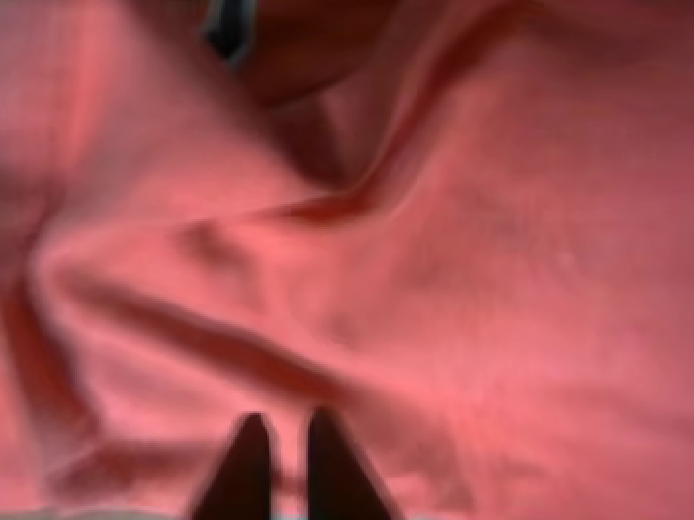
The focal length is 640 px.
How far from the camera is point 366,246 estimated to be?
151mm

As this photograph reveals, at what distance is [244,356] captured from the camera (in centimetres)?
17.1

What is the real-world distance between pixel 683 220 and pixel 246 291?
0.098 meters

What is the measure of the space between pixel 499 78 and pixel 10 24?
10.2cm

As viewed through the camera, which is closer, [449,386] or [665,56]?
[665,56]

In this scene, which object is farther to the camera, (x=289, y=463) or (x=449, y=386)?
(x=289, y=463)

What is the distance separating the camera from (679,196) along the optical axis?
0.452 ft

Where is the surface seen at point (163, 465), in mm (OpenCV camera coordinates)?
(-56, 62, 192)

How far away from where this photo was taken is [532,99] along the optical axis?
131 millimetres

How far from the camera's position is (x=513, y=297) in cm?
15.2

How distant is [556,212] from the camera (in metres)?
0.140

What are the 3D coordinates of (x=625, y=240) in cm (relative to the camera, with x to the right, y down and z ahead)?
(5.9, -0.4, 14.3)

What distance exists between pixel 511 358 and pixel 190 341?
0.080m

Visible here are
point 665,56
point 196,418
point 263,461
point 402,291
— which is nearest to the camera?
point 263,461

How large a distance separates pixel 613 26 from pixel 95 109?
0.106 meters

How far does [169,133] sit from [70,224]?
35 millimetres

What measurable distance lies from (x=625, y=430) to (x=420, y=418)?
5.3 centimetres

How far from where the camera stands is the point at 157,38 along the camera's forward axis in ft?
0.410

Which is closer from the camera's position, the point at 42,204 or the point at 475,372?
the point at 42,204

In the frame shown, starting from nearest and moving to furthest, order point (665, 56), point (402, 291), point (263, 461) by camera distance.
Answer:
point (263, 461) < point (665, 56) < point (402, 291)

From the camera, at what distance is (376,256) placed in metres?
0.152

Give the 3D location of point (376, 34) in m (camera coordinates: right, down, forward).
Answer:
(0.006, -0.050, 0.142)

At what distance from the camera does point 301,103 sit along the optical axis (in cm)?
14.2
